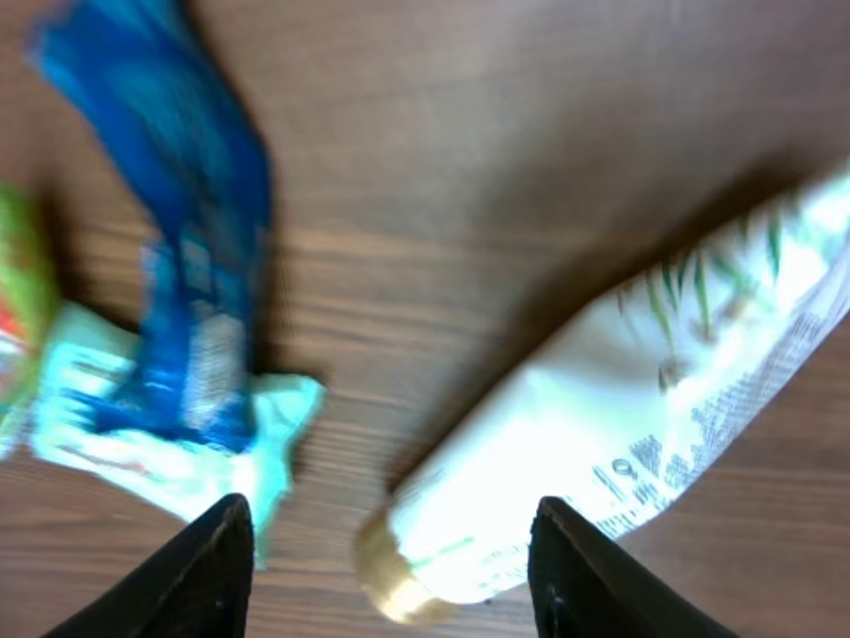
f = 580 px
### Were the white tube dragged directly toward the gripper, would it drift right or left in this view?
left

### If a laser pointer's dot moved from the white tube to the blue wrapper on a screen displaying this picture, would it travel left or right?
left

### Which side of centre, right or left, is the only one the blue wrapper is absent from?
right

